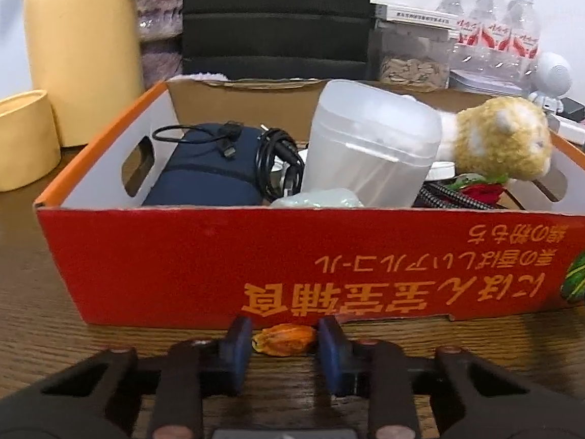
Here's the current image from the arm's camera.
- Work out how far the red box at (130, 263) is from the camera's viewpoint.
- roughly 0.146 metres
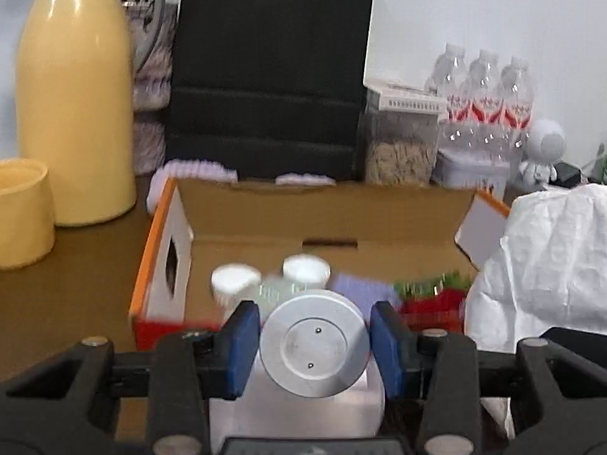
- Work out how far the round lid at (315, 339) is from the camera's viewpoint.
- roughly 0.143 metres
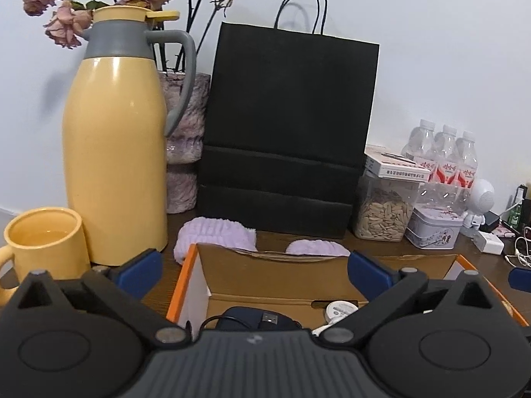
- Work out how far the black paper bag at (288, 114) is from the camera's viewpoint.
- roughly 0.418 metres
